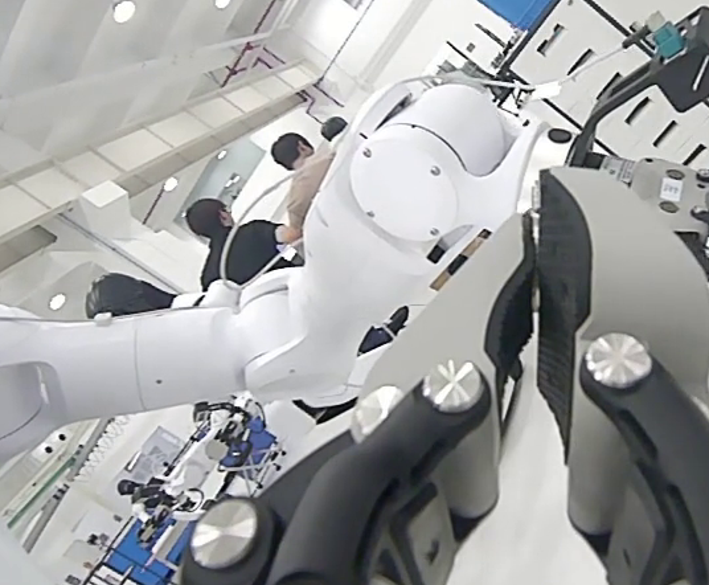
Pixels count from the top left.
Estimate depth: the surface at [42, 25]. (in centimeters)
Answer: 455.7
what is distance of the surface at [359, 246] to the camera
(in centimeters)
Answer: 43.2
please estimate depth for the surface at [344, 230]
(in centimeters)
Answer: 42.6
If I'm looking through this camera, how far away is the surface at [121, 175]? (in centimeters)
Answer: 592.0
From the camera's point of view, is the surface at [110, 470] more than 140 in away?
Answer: yep
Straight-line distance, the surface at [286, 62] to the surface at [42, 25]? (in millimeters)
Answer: 2618
